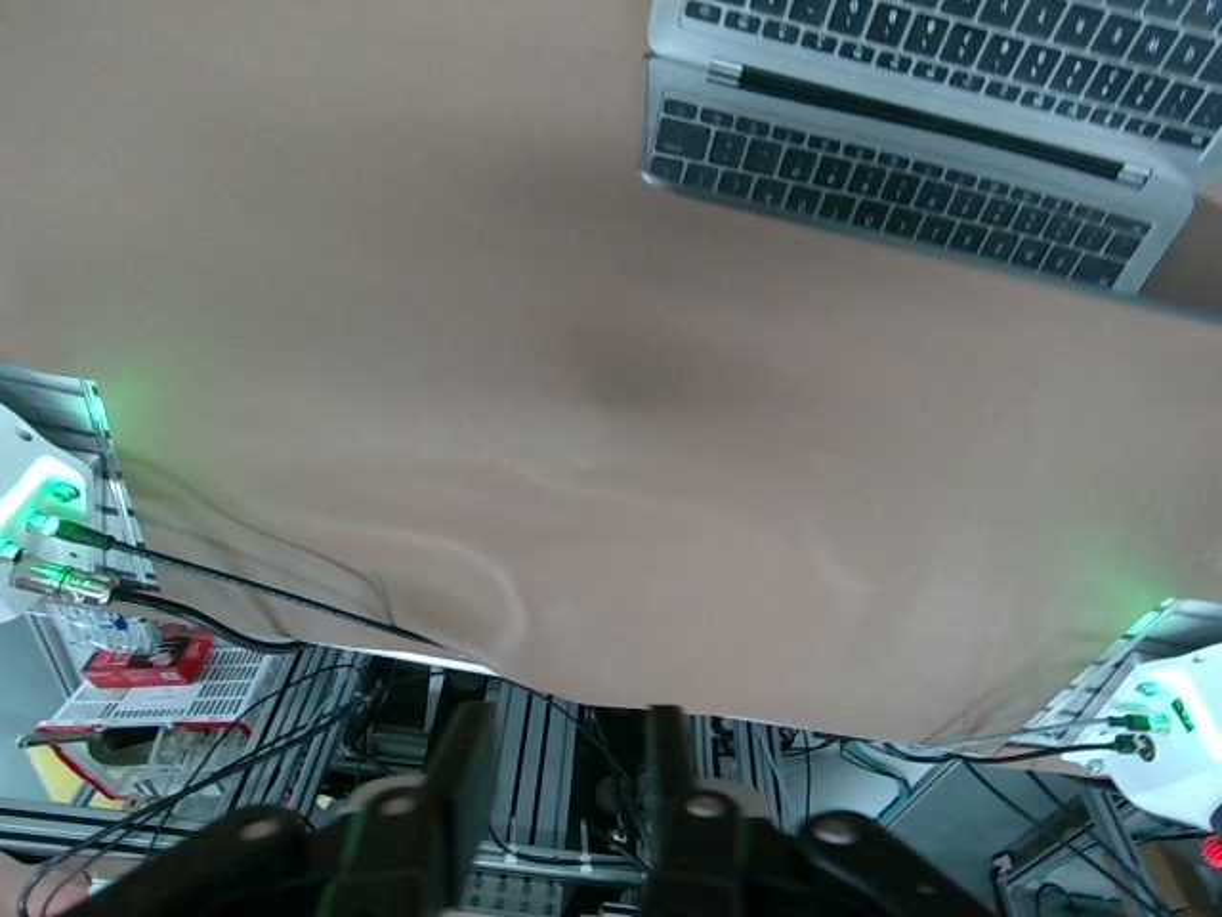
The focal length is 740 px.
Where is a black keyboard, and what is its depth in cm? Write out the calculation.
Position in the image: (757, 163)
Opposite edges: (655, 137), (1129, 257)
Span in pixels = √((1129 - 655)² + (257 - 137)²) = 489 px
Real span ≈ 27.4 cm
Depth = focal length · real span / span in pixels = 740 · 27.4 / 489 = 41.5 cm
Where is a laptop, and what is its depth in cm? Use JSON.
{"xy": [1016, 134], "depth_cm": 37.0}
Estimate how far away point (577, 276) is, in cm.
43.2
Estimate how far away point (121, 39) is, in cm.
35.9
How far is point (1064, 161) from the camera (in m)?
0.379
